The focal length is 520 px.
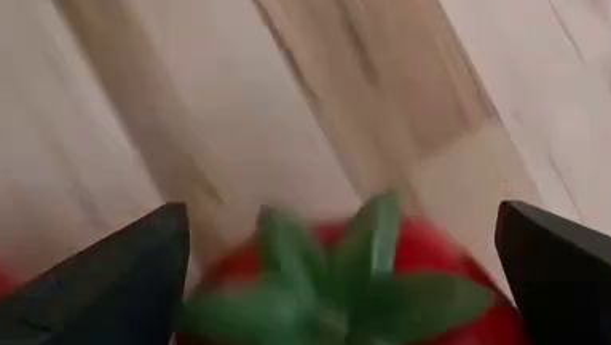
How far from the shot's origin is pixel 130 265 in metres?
0.078

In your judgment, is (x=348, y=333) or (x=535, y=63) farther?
(x=535, y=63)

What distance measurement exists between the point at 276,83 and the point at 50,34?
6.0 centimetres

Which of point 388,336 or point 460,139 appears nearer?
point 388,336

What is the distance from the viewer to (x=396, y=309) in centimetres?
8.4

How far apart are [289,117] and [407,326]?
7.0cm

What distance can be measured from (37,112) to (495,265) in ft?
0.421

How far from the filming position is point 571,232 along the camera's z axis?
0.089m

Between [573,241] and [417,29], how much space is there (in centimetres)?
7.4

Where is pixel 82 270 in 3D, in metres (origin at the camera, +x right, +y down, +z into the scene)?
(-0.032, 0.014, 0.075)

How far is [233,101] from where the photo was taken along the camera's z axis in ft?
0.445

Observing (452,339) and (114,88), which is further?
(114,88)

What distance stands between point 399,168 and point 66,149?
0.088m

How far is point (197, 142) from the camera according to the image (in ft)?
0.445

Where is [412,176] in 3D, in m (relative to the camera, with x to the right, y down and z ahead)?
(0.029, 0.001, 0.140)

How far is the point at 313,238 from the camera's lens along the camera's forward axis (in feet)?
0.317

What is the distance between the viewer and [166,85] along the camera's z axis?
0.134m

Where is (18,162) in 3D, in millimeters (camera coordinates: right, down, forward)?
(-74, -3, 133)

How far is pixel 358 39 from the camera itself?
0.137 meters

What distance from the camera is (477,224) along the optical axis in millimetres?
142

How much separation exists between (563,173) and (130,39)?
12.3cm
